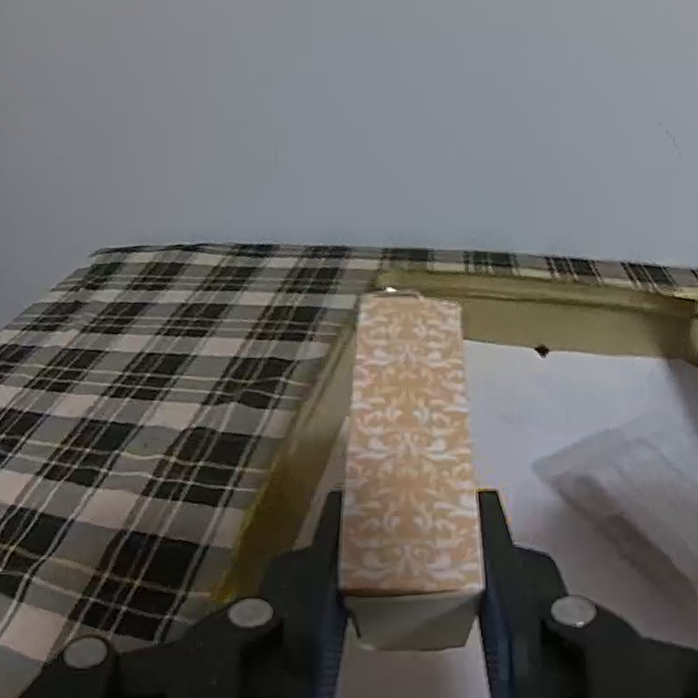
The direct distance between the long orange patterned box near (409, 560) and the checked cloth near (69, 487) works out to 7.8 in.
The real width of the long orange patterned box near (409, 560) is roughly 0.9 in.
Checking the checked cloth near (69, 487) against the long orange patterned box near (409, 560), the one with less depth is the long orange patterned box.
